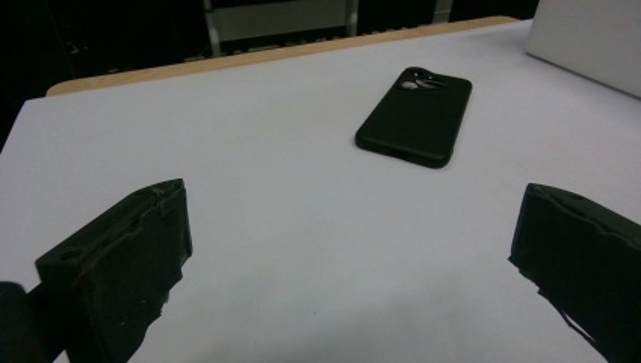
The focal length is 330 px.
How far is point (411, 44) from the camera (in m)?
0.472
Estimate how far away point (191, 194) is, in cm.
23.0
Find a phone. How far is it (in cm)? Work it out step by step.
Location: (408, 132)
Edges: (378, 104), (458, 126)
Span in the image = sqrt((458 - 378)**2 + (126 - 104)**2) = 83 px
Actual span ~ 7.4 cm
Distance from the camera = focal length * actual span / span in the image = 330 * 7.4 / 83 = 29.4 cm
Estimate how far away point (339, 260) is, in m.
0.187
